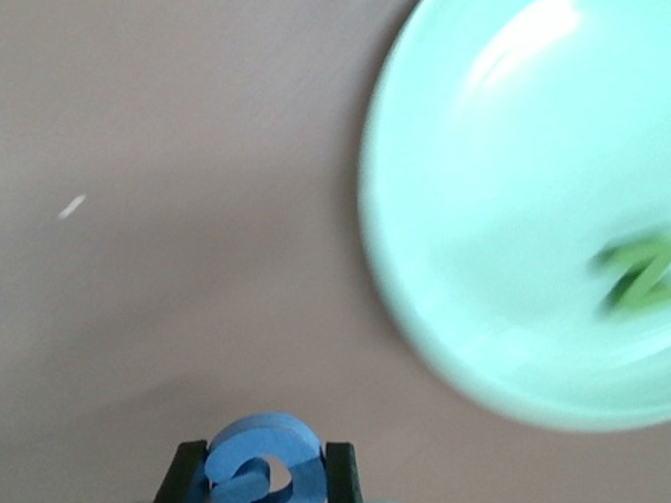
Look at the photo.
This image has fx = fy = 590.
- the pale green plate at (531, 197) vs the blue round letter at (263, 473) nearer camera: blue round letter
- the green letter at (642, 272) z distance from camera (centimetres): 24.4
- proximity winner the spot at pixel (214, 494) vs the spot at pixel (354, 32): spot at pixel (214, 494)
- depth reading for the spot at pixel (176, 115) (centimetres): 21.8
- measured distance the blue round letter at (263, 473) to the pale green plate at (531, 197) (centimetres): 15.2
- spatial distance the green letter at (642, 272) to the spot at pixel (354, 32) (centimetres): 14.9
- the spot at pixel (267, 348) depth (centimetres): 24.0
